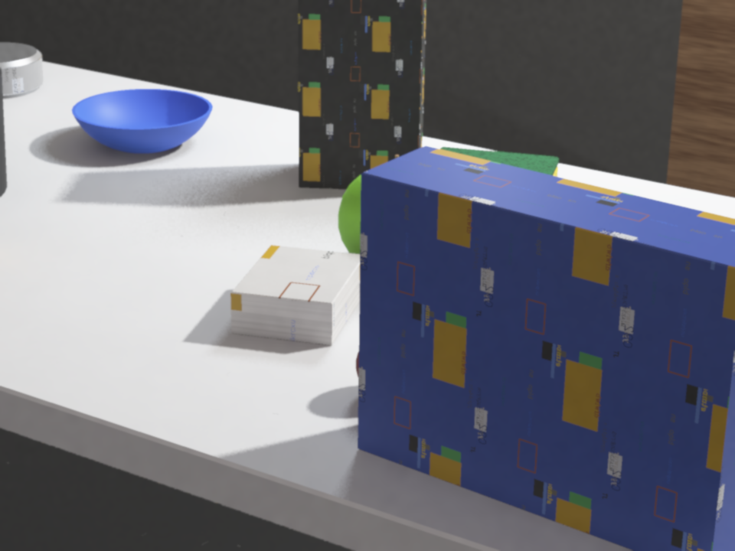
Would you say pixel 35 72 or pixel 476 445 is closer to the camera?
pixel 476 445

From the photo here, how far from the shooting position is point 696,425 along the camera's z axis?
0.773 metres

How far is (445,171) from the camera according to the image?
0.853 metres

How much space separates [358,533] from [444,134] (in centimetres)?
286.5

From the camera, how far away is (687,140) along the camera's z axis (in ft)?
9.906

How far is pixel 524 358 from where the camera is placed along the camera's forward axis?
822 millimetres

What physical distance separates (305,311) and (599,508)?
0.919 ft

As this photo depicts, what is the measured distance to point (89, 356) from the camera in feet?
3.349

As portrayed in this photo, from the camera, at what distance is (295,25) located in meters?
4.604

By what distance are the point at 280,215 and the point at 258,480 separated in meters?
0.402

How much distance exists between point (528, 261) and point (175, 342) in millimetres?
318

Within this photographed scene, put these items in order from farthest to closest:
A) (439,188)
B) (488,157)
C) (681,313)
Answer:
(488,157), (439,188), (681,313)

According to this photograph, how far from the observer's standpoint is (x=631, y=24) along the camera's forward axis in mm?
4673

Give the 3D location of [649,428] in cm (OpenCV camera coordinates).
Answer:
(13.8, 7.5, 79.0)

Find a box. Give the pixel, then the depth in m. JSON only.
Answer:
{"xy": [297, 295], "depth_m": 1.038}

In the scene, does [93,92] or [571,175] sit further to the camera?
[93,92]

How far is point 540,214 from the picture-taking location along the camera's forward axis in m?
0.795

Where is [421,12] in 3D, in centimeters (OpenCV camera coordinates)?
(4.2, -20.4, 125.4)
